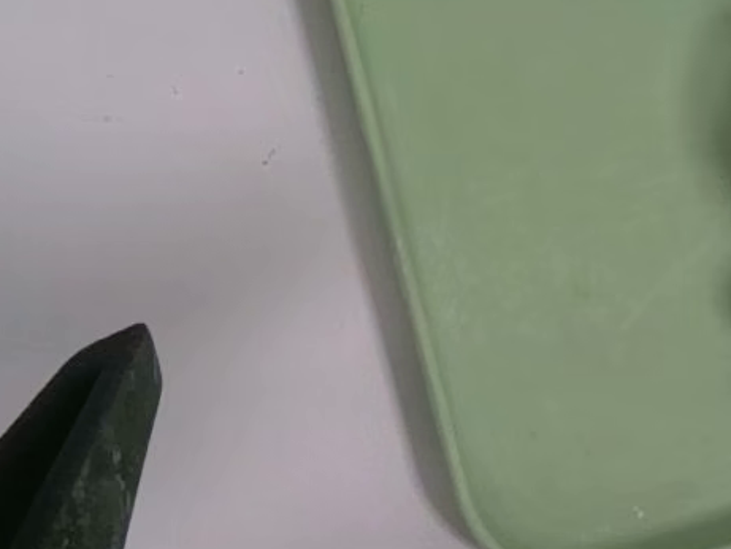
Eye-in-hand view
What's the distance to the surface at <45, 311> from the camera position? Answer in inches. 9.5
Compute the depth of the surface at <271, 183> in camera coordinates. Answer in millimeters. 245
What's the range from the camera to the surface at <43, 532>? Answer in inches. 3.4
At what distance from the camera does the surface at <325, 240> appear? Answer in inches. 9.7
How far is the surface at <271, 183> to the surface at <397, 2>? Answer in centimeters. 5.1
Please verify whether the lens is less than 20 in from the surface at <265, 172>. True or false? true
